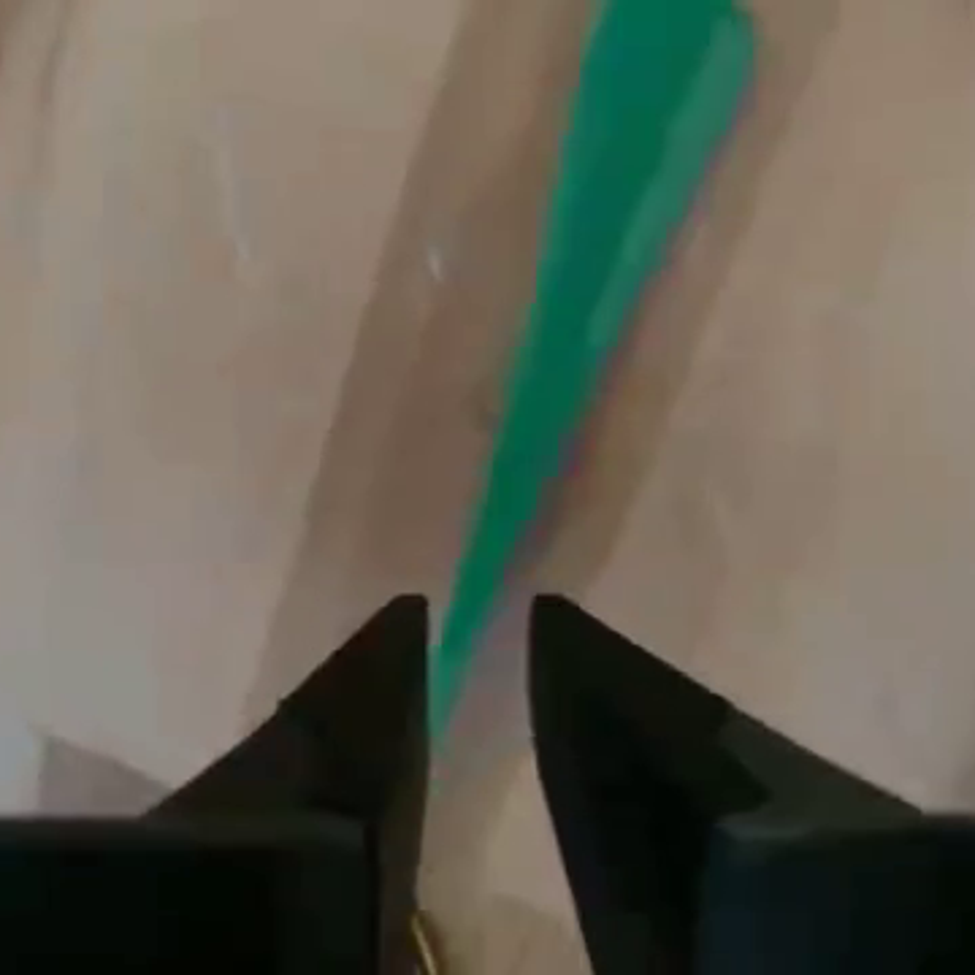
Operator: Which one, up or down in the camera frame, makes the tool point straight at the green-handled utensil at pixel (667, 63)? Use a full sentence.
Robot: In my own camera frame, to point at the green-handled utensil at pixel (667, 63) I have to go up.
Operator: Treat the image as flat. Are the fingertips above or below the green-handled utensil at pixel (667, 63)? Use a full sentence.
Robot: In the image, the fingertips are below the green-handled utensil at pixel (667, 63).
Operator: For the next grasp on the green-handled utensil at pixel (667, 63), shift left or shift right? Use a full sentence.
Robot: In this image, the green-handled utensil at pixel (667, 63) sits on the gripper's right.
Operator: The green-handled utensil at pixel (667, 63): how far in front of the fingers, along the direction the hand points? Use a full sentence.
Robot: Depth-wise, along the approach, the green-handled utensil at pixel (667, 63) lies in front of the fingers by 2.6 cm.
